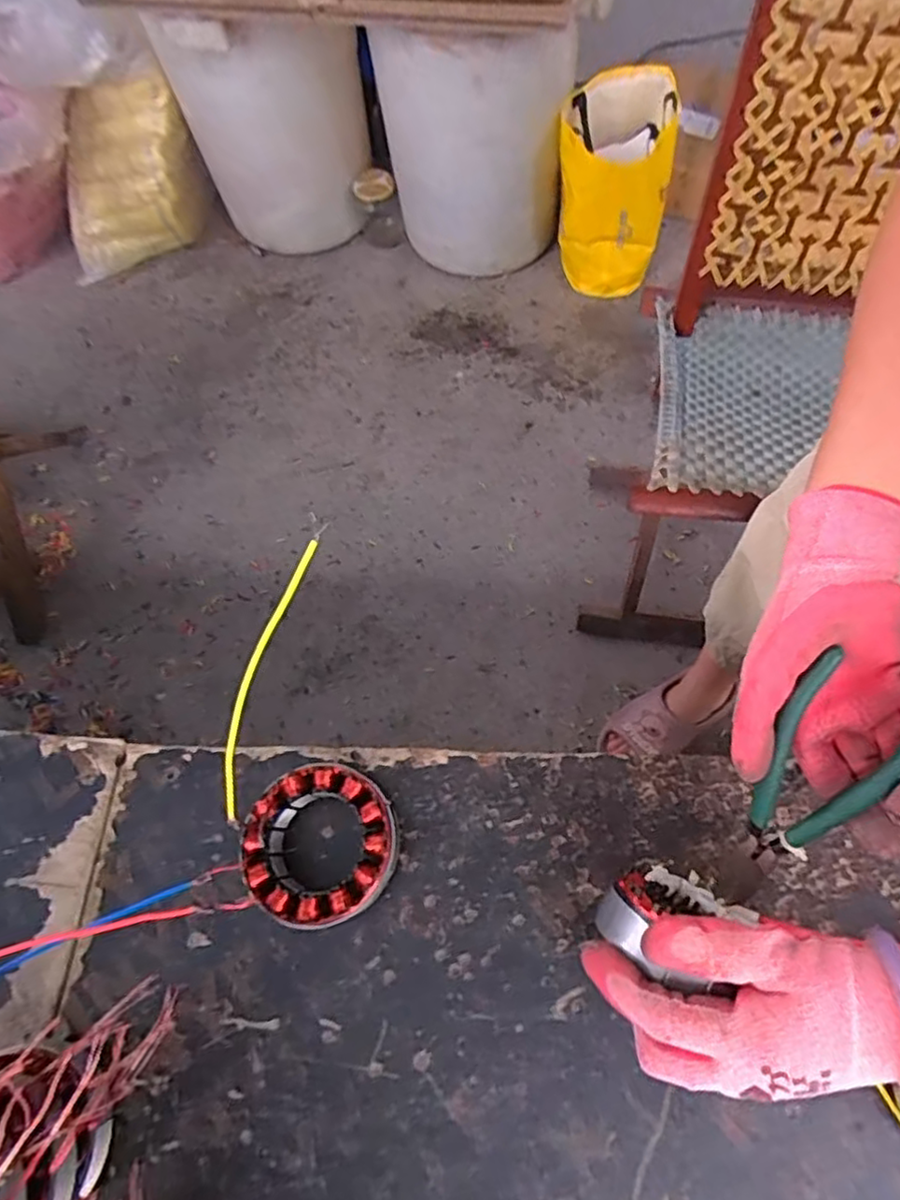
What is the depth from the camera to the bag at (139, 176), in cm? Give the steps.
Edges: (139, 73), (139, 265)
True size parallel to the image plane ≈ 38.9 cm
Apparent size = 265 - 73 = 192 px
Focal length ≈ 640 px
Depth = focal length * true size / apparent size = 640 * 38.9 / 192 = 129.7 cm
